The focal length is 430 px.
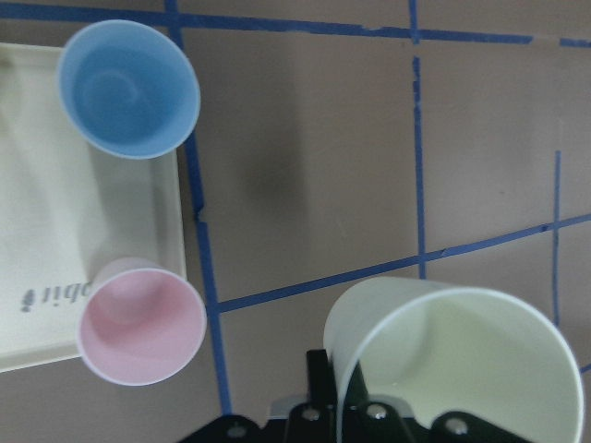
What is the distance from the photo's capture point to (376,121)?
425 mm

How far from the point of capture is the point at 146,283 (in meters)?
0.333

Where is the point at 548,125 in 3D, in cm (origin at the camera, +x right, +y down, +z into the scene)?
(31.4, -12.1, 54.8)

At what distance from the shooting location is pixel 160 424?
1.213 ft

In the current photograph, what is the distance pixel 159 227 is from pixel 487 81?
388 mm

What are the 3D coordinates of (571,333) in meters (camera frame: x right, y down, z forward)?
(0.405, 0.170, 0.649)

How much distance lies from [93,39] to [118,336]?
7.77 inches

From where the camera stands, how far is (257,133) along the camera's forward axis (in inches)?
14.61

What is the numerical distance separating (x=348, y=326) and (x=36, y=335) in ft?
0.870

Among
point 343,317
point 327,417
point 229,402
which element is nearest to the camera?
point 327,417

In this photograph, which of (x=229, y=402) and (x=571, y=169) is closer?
(x=229, y=402)

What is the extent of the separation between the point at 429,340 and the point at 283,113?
0.242 metres

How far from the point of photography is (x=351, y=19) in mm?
394

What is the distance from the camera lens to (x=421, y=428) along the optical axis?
10.3 centimetres

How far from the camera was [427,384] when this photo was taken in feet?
0.676

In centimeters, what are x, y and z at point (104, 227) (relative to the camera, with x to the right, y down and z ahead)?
(-14.9, 0.5, 32.3)

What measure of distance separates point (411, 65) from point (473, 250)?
0.232 m

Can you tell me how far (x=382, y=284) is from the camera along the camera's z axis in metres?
0.187

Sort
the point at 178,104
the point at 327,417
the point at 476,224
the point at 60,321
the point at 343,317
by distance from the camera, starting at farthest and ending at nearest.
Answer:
the point at 476,224
the point at 60,321
the point at 178,104
the point at 343,317
the point at 327,417

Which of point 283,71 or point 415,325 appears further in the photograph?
point 283,71

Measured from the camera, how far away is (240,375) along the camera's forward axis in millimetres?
401

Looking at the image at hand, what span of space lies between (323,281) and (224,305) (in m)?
0.101

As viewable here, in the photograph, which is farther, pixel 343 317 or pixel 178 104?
pixel 178 104
